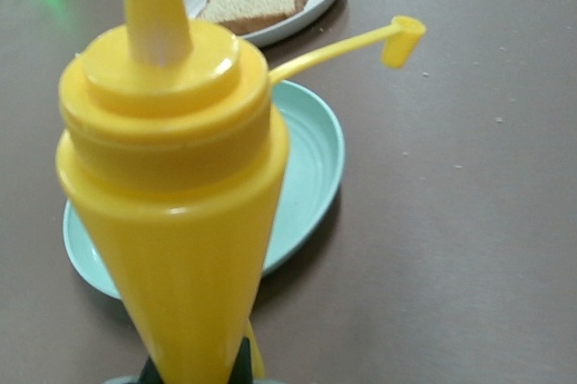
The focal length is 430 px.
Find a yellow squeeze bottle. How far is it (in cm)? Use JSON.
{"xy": [172, 149], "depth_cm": 6.1}
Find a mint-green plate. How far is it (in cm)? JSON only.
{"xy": [315, 163], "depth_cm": 28.4}
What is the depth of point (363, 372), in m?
0.204
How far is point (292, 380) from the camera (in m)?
0.212
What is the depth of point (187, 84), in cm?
6.1
